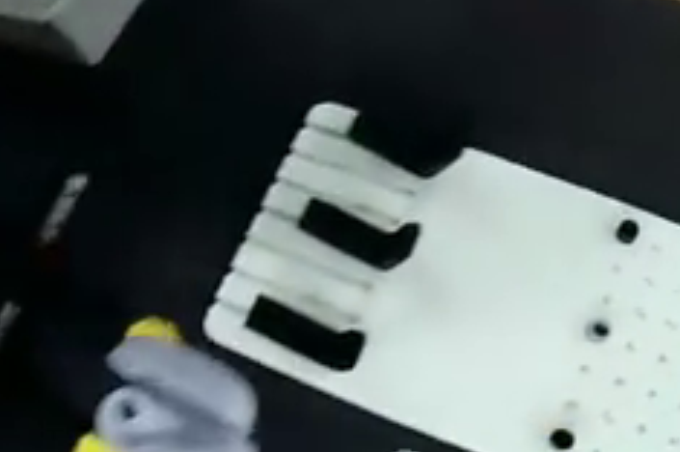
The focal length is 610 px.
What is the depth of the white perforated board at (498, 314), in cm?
33.6
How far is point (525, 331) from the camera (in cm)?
31.5
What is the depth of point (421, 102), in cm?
36.8
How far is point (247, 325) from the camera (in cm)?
29.8
